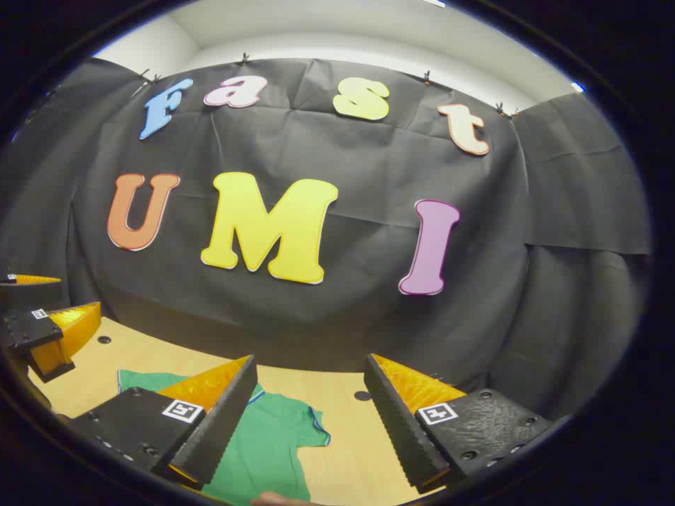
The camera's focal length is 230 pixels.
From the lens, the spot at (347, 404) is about 19.3 inches away.
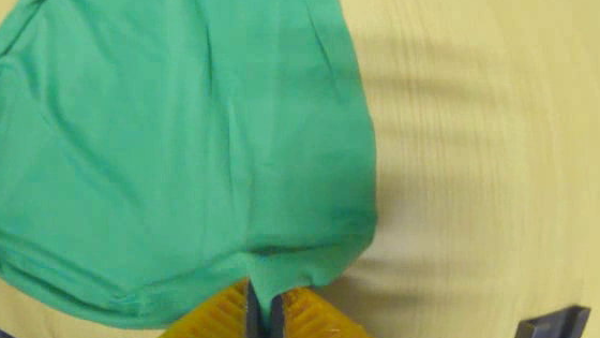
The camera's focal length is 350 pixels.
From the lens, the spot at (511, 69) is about 7.4 inches away.
